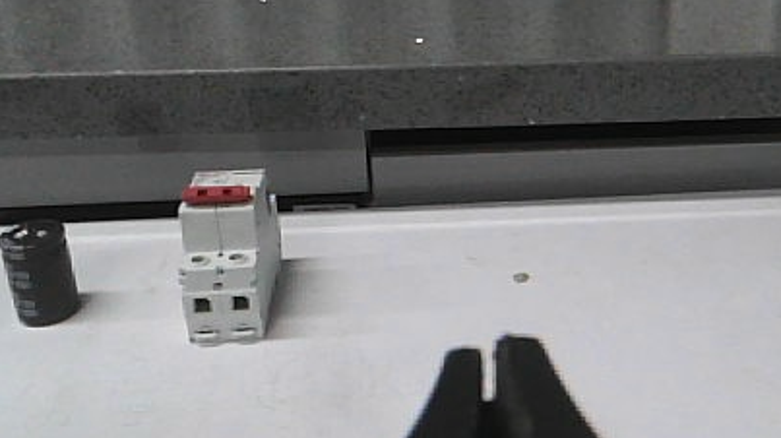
The physical length of the black cylinder located at <33, 250> comes to roughly 5 centimetres.
The black cylinder located at <33, 250> appears at a camera distance of 47 centimetres.
